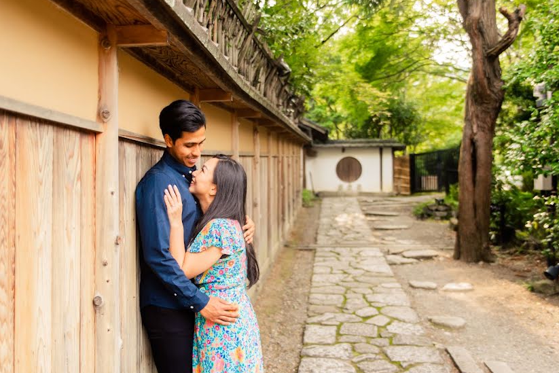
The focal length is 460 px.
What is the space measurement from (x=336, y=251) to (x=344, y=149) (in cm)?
1406

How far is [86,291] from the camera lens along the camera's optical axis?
222 centimetres

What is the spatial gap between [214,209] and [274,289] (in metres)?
5.63

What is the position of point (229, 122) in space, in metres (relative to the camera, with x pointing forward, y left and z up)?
(5.82, 0.63, 0.81)

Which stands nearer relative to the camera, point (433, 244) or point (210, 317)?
point (210, 317)

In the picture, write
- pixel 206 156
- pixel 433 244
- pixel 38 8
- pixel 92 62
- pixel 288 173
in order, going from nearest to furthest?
pixel 38 8, pixel 92 62, pixel 206 156, pixel 433 244, pixel 288 173

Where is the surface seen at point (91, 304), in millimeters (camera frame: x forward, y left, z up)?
(2275, 939, -586)

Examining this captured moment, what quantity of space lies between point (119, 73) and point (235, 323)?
1.56m

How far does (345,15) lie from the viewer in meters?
15.1

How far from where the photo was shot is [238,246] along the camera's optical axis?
2617mm

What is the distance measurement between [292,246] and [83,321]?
987cm

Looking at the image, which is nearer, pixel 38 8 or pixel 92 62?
pixel 38 8

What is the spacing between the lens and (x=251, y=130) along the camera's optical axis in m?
7.45

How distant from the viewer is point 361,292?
7.67m

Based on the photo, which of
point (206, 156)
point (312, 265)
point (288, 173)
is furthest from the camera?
point (288, 173)

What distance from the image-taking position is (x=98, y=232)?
7.56 ft

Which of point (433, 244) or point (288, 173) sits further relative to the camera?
point (288, 173)

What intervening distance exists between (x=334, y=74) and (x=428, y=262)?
9.07 meters

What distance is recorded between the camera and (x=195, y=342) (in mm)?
2621

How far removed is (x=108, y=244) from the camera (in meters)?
2.31

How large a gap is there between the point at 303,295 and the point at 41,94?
20.8ft

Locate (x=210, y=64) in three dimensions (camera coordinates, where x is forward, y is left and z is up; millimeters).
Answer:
(3146, 470, 832)

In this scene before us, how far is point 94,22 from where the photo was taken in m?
2.23
